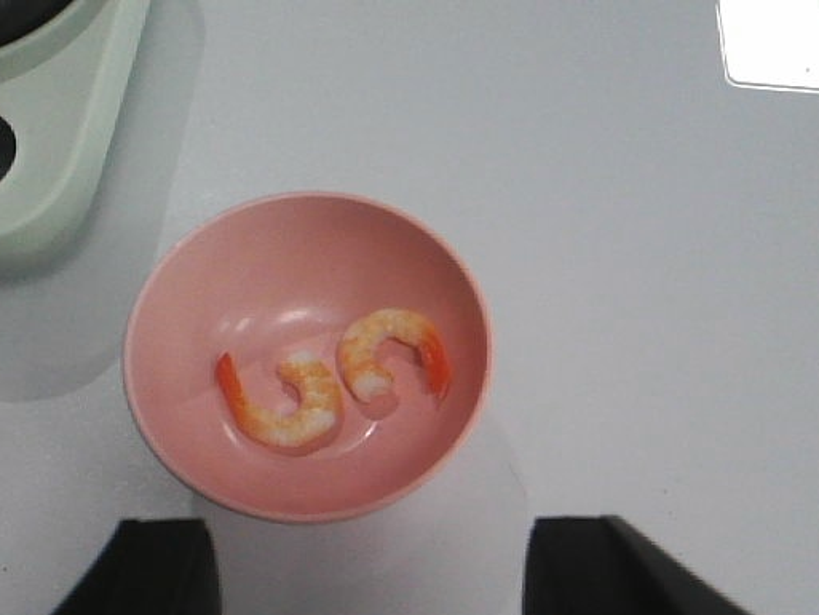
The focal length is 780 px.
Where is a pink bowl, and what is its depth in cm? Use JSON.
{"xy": [267, 283], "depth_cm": 33.2}
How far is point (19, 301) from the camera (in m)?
0.36
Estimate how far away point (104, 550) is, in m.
0.10
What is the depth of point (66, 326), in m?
0.35
